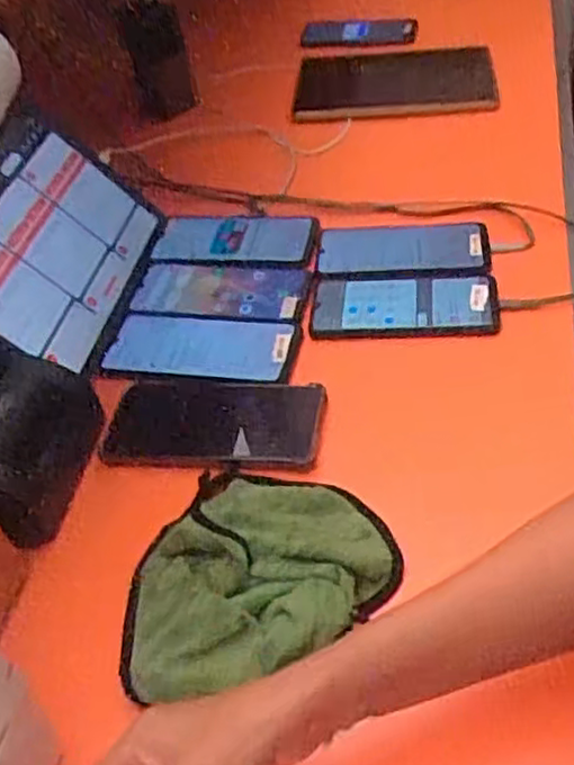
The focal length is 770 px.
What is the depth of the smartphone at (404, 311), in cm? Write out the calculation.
Edges: (312, 309), (498, 305)
Real size across the line of sight ≈ 16.4 cm
Size in the image = √((498 − 312)² + (309 − 305)²) = 186 px
Distance = focal length × real size / size in the image = 770 × 16.4 / 186 = 67.9 cm
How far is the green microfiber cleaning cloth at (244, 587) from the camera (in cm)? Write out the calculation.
Edges: (131, 582), (402, 582)
Real size across the line of sight ≈ 17.8 cm
Size in the image = 402 − 131 = 271 px
Distance = focal length × real size / size in the image = 770 × 17.8 / 271 = 50.6 cm
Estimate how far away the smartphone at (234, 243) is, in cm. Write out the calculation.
Edges: (158, 238), (315, 243)
Real size across the line of sight ≈ 15.7 cm
Size in the image = √((315 − 158)² + (243 − 238)²) = 157 px
Distance = focal length × real size / size in the image = 770 × 15.7 / 157 = 77.0 cm
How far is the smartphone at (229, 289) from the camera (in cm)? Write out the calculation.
Edges: (136, 290), (307, 298)
Real size across the line of sight ≈ 15.8 cm
Size in the image = √((307 − 136)² + (298 − 290)²) = 171 px
Distance = focal length × real size / size in the image = 770 × 15.8 / 171 = 71.1 cm
